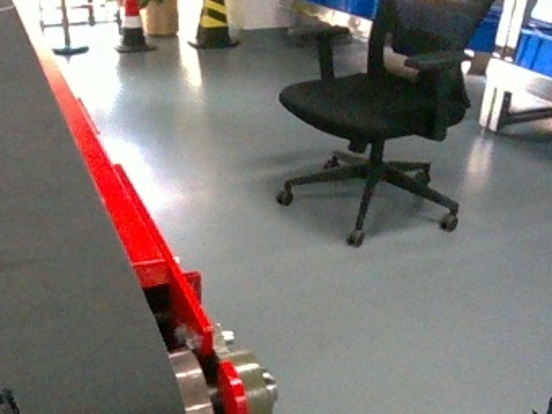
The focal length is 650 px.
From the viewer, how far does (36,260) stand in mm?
547

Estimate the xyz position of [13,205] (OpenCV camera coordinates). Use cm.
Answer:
(-26.5, -0.2, 64.3)

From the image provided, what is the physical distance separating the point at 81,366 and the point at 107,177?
1.058 ft

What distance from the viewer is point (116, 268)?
54.1 centimetres

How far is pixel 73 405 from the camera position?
40.4 cm

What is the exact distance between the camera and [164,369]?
1.438ft

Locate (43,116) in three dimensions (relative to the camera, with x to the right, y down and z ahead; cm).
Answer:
(-32.0, -12.5, 88.6)

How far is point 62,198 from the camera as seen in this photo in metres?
0.662

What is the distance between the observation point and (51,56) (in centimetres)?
114.0

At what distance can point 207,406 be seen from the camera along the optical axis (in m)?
0.433

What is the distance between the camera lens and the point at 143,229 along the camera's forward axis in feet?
1.994

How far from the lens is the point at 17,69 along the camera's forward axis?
1.082 m

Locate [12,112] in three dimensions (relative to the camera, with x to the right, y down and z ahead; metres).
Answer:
(-0.368, -0.132, 0.895)

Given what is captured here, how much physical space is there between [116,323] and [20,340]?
2.73 inches

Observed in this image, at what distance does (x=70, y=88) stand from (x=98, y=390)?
67.2 centimetres
